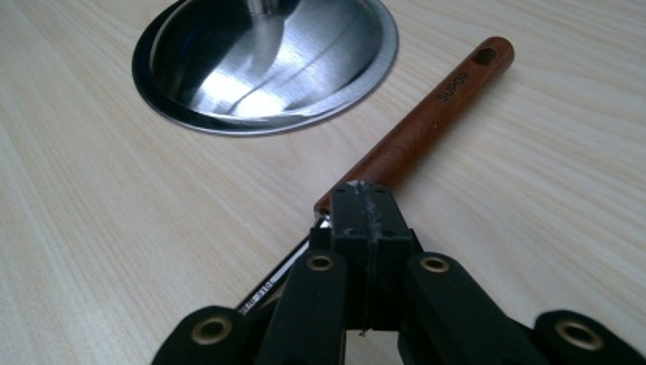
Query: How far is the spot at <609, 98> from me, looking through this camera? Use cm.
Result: 15.5
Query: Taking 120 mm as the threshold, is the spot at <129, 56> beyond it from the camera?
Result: Yes.
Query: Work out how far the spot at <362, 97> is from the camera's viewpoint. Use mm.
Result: 163
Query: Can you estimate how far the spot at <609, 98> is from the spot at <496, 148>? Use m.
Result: 0.065
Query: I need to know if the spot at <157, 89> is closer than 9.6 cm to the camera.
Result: No.
